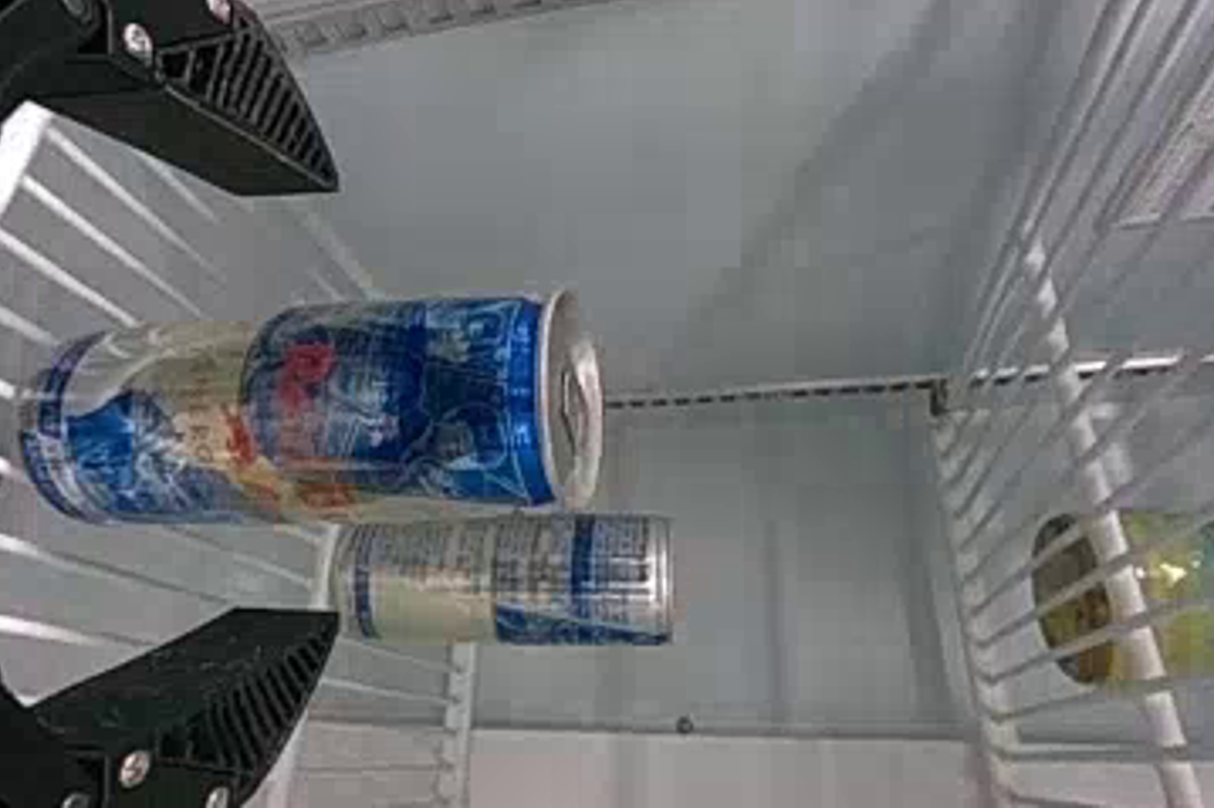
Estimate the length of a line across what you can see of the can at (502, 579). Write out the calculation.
Real size ≈ 13.2 cm
Endpoints: (333, 579), (671, 579)
Apparent size = 671 - 333 = 338 px
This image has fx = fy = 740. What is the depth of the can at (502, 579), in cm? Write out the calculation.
Depth = focal length × real size / apparent size = 740 × 13.2 / 338 = 28.9 cm
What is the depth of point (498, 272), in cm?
34.5
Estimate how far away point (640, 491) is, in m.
0.472
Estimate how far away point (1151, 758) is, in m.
0.202
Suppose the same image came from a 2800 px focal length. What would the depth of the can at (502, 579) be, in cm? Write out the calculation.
Depth = focal length × real size / apparent size = 2800 × 13.2 / 338 = 109.3 cm
